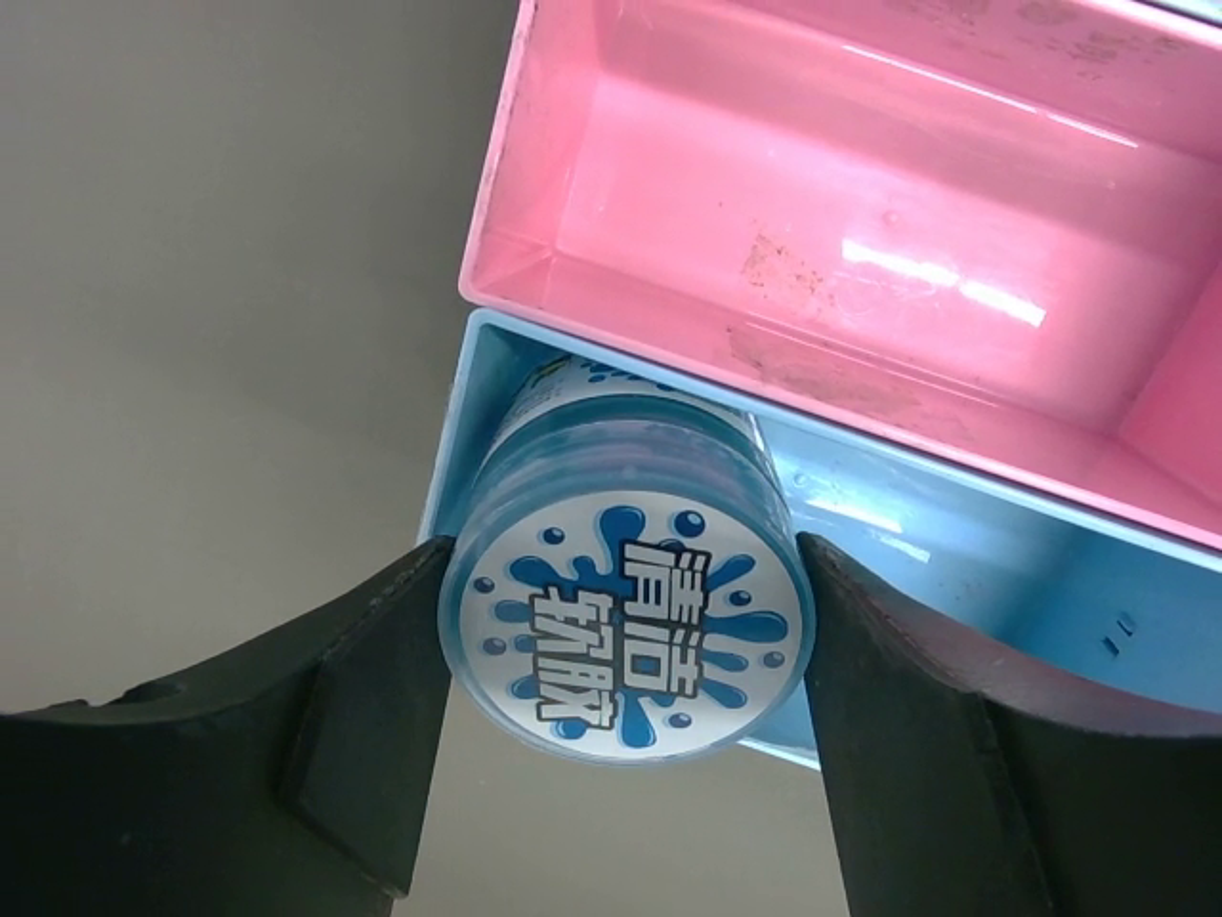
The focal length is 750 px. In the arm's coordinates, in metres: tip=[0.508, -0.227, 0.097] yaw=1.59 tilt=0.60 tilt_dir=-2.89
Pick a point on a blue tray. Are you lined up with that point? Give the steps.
Blue tray: at (1083, 591)
Going straight down, the gripper lands at: (625, 555)
Error right in the image ≈ 0.111 m
Error up in the image ≈ -0.030 m
Image right, in the arm's axes = (cos(yaw), sin(yaw)) = (cos(1.59), sin(1.59)) = (-0.019, 1.000)
Image up, in the arm's axes = (-sin(yaw), cos(yaw)) = (-1.000, -0.019)
Move = error right * image right + error up * image up = 0.111 * (-0.019, 1.000) + (-0.030) * (-1.000, -0.019) = (0.028, 0.112) m
New position = tip + move = (0.508, -0.227) + (0.028, 0.112) = (0.536, -0.115) m
Distance to move = sqrt(0.028^2 + 0.112^2) = 0.115 m
Lined up (within 0.02 m)? 0.115 >= 0.02, so no
